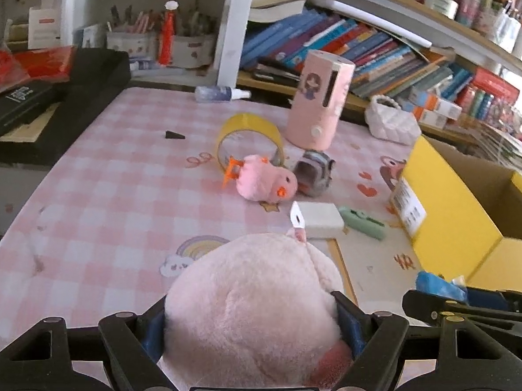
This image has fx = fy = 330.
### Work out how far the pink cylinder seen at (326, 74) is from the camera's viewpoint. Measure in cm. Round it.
46 cm

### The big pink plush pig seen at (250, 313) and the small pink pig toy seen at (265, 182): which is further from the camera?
the small pink pig toy

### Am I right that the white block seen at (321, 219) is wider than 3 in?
no

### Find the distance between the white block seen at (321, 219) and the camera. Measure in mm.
366 mm

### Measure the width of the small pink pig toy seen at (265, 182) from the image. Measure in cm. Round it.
5 cm

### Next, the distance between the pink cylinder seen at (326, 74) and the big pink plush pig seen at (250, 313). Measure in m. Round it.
0.45 m

